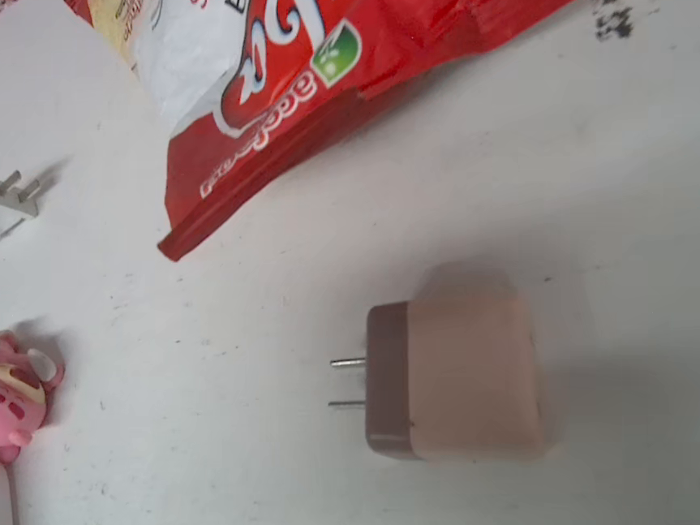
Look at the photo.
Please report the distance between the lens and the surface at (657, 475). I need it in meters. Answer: 0.15 m
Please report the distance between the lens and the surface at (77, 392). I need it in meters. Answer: 0.24 m
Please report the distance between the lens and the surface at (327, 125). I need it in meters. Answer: 0.15 m
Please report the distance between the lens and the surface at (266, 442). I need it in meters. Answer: 0.19 m
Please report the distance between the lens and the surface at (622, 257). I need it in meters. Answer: 0.17 m
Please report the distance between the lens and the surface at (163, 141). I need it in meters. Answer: 0.28 m
